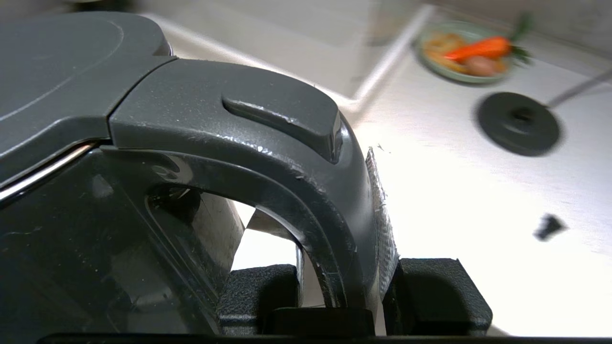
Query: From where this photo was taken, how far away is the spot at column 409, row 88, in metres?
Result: That's 0.592 metres.
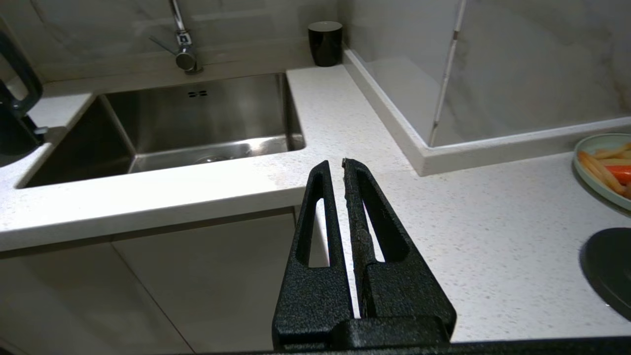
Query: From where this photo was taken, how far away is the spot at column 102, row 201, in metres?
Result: That's 0.488 metres.
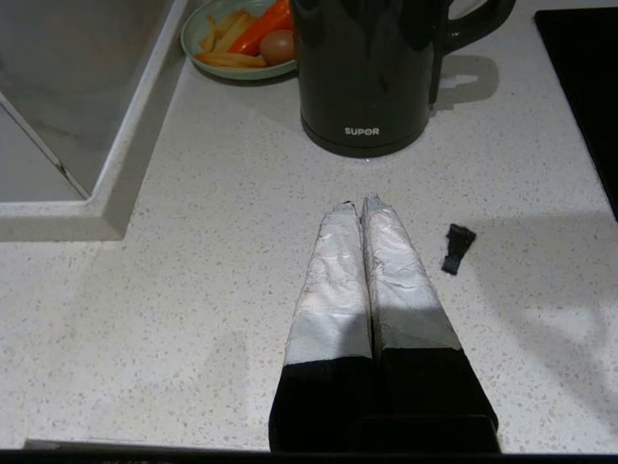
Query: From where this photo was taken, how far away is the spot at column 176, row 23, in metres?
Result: That's 0.566 metres.
